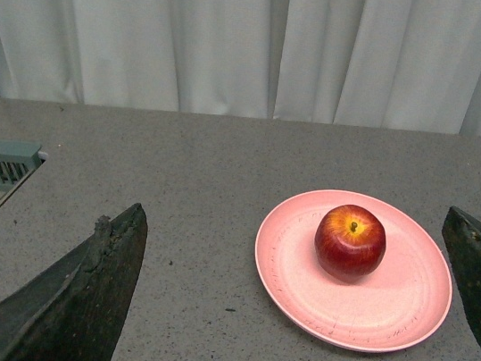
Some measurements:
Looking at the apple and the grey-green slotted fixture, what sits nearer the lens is the apple.
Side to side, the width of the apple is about seventy-six millimetres.
